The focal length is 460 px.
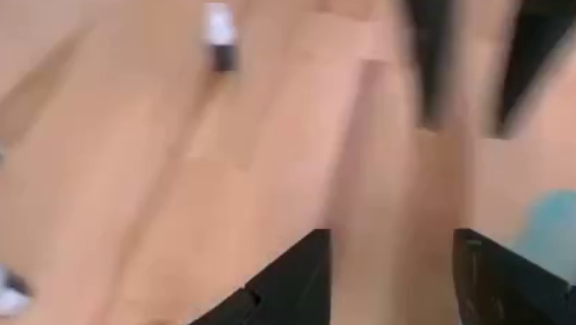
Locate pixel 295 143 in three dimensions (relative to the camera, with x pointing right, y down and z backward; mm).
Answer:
(6, -12, -293)

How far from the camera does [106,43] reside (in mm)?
339

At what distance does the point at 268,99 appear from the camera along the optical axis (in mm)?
312

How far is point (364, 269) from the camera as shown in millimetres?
247

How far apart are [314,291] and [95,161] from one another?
23.7cm

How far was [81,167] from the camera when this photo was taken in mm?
284

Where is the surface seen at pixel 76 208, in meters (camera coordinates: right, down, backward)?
(-0.114, 0.025, -0.269)

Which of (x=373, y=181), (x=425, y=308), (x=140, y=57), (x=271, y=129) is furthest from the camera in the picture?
(x=140, y=57)

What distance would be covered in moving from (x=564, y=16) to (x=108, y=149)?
251 mm

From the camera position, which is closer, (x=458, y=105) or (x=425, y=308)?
(x=425, y=308)

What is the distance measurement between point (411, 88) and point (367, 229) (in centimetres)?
11.6

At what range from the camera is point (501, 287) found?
0.073 m

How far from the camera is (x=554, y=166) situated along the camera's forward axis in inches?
11.09

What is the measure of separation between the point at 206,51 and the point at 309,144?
10.6 centimetres

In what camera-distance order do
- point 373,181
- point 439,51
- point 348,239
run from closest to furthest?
point 439,51 < point 348,239 < point 373,181

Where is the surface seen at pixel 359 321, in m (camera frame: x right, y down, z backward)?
(0.037, 0.082, -0.232)

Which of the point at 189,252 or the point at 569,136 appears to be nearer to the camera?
the point at 189,252

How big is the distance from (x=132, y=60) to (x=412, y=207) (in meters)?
0.213

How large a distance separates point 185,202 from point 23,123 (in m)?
0.115

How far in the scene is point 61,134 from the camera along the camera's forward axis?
0.972ft

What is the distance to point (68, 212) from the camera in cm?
26.8

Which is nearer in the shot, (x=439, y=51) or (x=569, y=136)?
(x=439, y=51)

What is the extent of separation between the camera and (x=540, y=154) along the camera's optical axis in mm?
287
